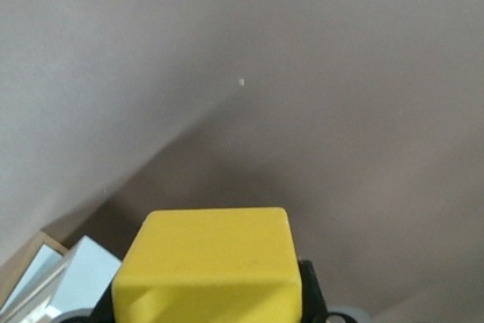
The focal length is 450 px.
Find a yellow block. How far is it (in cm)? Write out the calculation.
Location: (209, 288)
Edge pixels: (114, 301), (300, 301)
Span in the image = 300 - 114 = 186 px
Real span ≈ 5.2 cm
Depth = focal length · real span / span in the image = 450 · 5.2 / 186 = 12.6 cm
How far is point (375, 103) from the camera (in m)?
0.451
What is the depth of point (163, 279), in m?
0.126
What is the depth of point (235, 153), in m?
0.482
